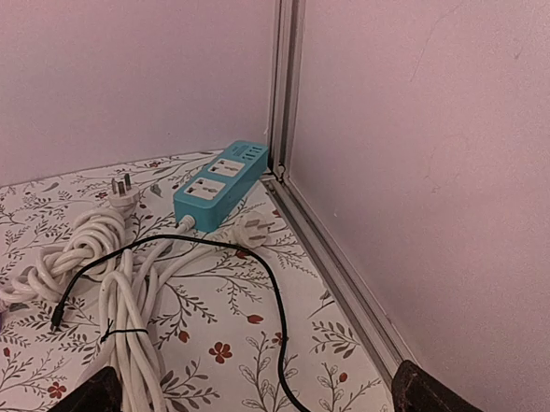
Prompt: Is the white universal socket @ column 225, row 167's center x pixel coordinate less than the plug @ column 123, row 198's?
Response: No.

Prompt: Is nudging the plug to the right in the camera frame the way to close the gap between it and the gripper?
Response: Yes.

